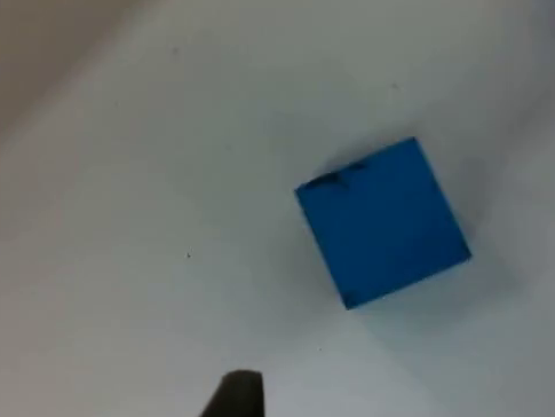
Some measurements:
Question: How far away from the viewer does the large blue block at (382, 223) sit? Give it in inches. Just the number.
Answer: 10.1

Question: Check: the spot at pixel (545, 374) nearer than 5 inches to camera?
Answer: No.

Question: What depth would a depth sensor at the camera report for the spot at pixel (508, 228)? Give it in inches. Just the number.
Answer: 11.8

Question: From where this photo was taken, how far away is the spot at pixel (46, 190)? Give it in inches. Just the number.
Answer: 12.9

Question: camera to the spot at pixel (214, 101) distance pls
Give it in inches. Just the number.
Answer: 12.7

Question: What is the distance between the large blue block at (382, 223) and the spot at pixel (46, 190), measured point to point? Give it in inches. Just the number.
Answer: 6.4

